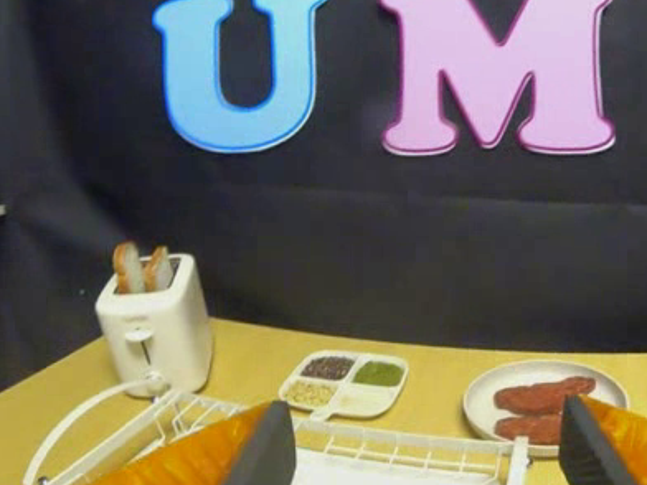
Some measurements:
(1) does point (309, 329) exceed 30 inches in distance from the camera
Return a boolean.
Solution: True
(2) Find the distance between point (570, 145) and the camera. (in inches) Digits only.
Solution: 28.0
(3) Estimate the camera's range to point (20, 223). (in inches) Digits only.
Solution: 39.1
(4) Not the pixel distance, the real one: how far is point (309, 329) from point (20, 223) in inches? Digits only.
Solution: 25.1
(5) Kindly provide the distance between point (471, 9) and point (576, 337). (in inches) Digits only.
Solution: 24.3
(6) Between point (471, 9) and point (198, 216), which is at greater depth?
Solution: point (198, 216)
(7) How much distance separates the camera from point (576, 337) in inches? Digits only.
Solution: 31.4
